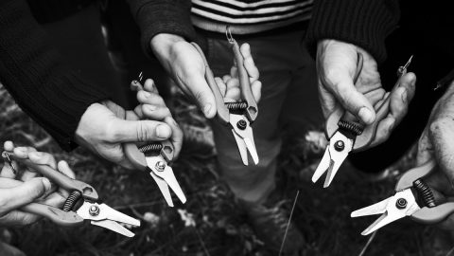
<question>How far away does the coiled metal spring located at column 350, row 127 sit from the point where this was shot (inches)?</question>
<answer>32.2</answer>
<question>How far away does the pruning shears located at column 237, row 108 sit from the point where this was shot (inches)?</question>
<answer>32.5</answer>
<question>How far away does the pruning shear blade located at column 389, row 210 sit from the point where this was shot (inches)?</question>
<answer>31.2</answer>
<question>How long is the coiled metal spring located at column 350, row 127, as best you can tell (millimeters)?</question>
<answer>29</answer>
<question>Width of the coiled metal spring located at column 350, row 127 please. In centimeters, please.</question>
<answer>1.0</answer>
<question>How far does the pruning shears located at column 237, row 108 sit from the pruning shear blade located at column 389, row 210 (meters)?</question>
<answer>0.202</answer>
